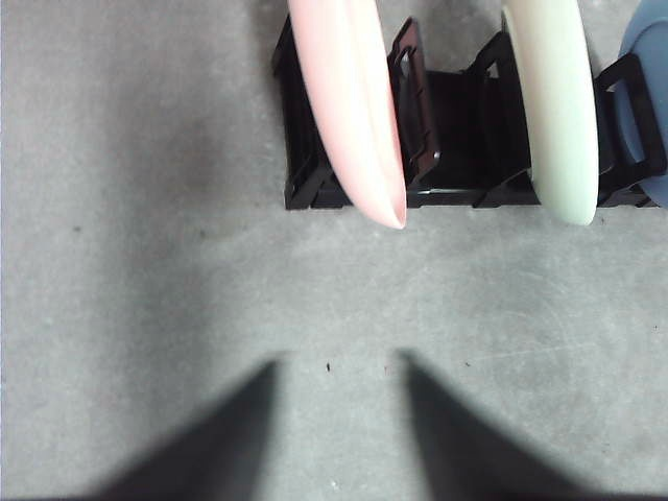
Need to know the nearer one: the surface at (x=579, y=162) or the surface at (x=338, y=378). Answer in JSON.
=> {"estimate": "surface at (x=579, y=162)"}
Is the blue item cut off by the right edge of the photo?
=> Yes, the blue item runs out of view on the right.
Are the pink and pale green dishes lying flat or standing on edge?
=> They are standing on edge.
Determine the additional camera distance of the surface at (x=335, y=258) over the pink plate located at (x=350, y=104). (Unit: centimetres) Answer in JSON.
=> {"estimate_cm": 11.7}
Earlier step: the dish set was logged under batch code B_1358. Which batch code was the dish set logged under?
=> Batch code B_1358
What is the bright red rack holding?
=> The rack is black; it holds dishes.
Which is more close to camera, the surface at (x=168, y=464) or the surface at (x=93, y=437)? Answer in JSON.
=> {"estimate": "surface at (x=168, y=464)"}
